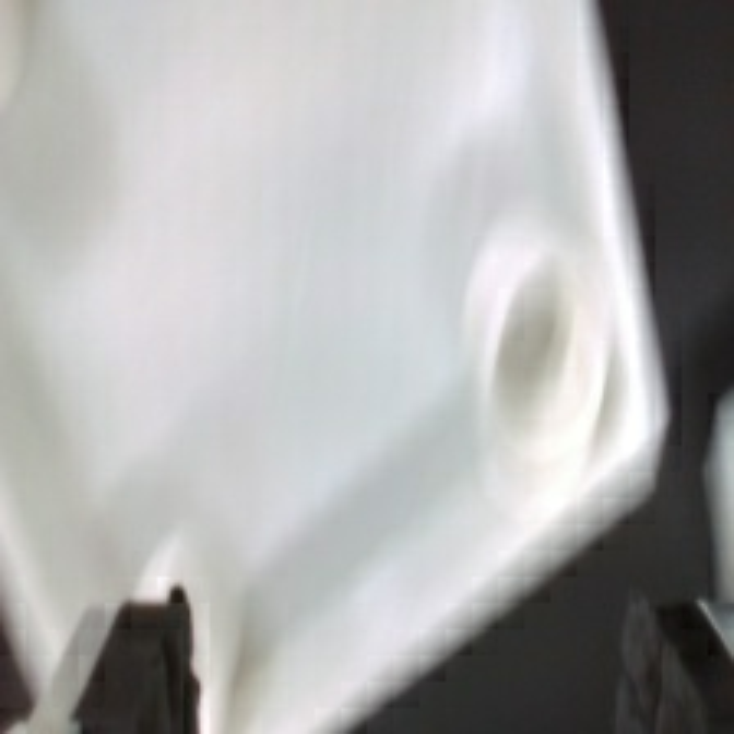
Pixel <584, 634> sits 184 millimeters from the camera.
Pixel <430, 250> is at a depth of 160 millimeters.
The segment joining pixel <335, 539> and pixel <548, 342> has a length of 79 millimeters.
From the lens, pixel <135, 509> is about 166 millimeters away.
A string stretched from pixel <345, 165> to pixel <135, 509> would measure 91 millimeters.
